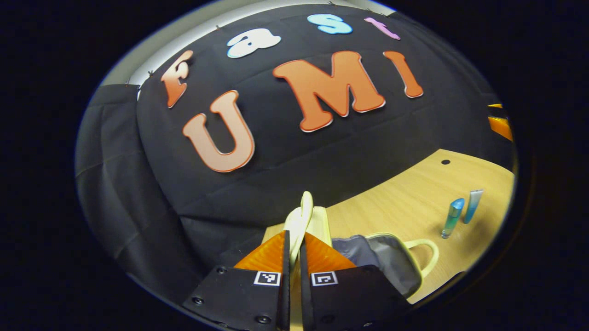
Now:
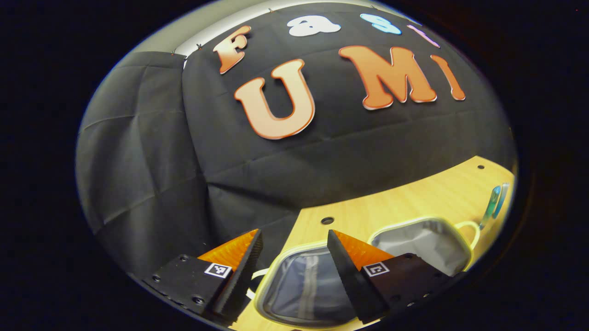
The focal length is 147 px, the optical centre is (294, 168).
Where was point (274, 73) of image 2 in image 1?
[212, 108]
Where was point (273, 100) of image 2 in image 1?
[216, 135]
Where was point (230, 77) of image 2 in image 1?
[177, 112]
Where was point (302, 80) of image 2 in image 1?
[237, 113]
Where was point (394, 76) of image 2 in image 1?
[334, 89]
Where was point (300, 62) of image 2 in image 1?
[234, 93]
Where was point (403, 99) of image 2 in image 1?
[344, 113]
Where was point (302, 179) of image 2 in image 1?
[258, 204]
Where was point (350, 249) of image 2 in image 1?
on the gripper
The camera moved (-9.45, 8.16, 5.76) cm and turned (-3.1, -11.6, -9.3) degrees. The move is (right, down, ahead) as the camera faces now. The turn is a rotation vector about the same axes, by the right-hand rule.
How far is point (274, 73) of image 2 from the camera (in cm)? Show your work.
In image 1: (212, 108)
Lens distortion: too large to triangulate
Depth: about 48.0 cm
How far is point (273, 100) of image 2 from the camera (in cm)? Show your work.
In image 1: (216, 135)
Lens distortion: too large to triangulate
Depth: about 53.5 cm
